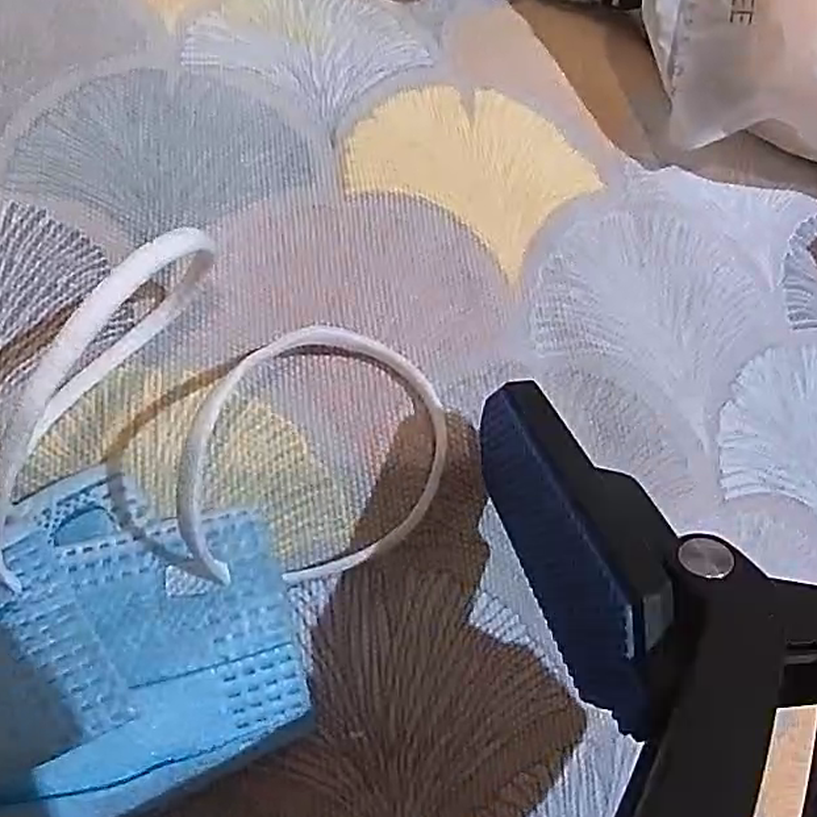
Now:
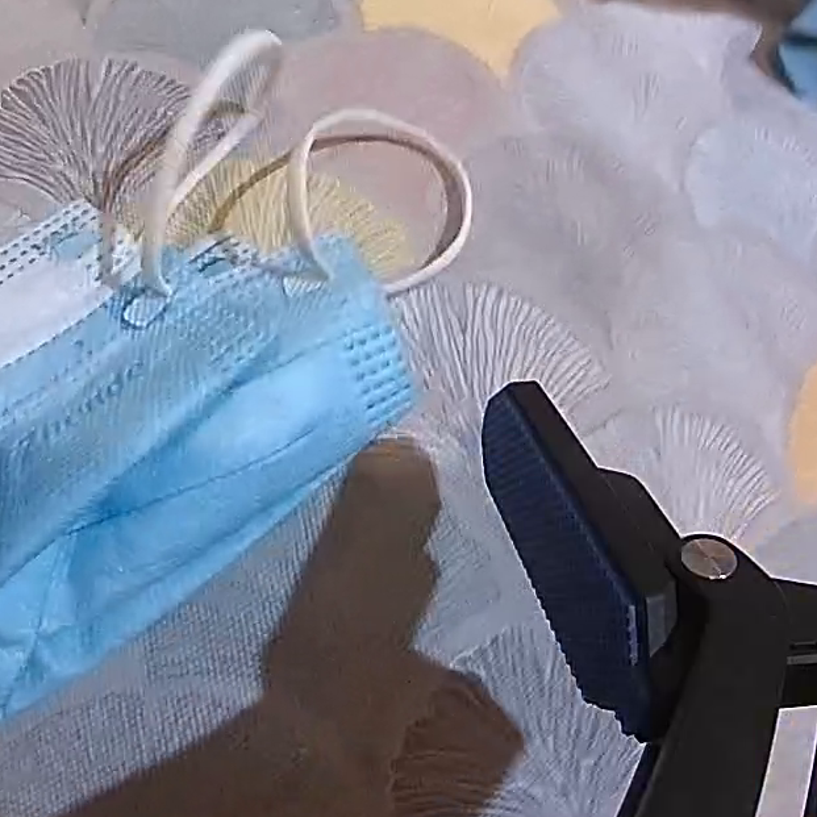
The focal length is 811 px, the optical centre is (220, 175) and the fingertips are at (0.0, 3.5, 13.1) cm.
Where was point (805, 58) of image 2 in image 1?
out of view
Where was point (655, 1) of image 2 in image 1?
[718, 171]
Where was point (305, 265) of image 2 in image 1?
[194, 557]
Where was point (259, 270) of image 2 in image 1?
[141, 545]
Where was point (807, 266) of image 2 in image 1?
out of view
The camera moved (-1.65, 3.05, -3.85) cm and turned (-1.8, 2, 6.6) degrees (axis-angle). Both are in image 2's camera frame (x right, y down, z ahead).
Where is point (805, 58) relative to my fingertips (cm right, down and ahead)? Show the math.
Match in image 1: out of view, so can't triangulate
Depth by eye ≈ 18.0 cm
Right of the camera ≈ 16.2 cm
Down from the camera ≈ -3.3 cm
Offset = (right, down, depth) − fingertips = (16.2, -3.3, 18.0) − (0.0, 3.5, 13.1) = (16.2, -6.8, 4.9) cm
Between the fingers? no
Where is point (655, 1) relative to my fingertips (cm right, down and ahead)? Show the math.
Match in image 1: (718, 171)
Lens distortion: too large to triangulate
Depth by eye ≈ 20.2 cm
Right of the camera ≈ 12.3 cm
Down from the camera ≈ -4.9 cm
Offset = (right, down, depth) − fingertips = (12.3, -4.9, 20.2) − (0.0, 3.5, 13.1) = (12.3, -8.4, 7.1) cm
Between the fingers? no
